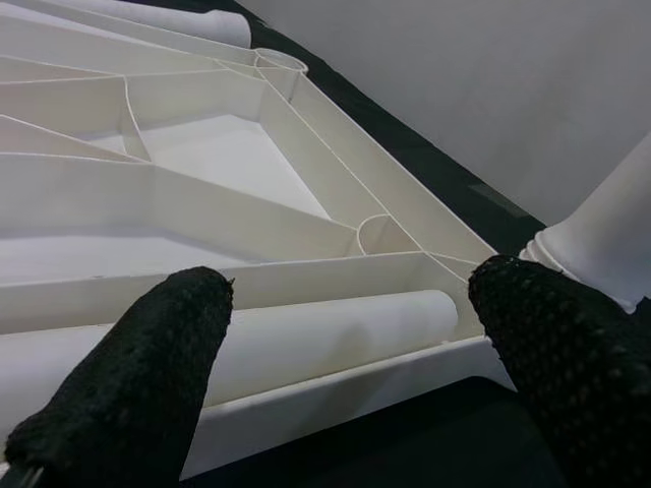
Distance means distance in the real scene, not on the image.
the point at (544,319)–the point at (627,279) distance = 18.0 centimeters
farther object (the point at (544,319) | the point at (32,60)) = the point at (32,60)
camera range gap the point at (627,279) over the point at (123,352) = 15.2 centimeters
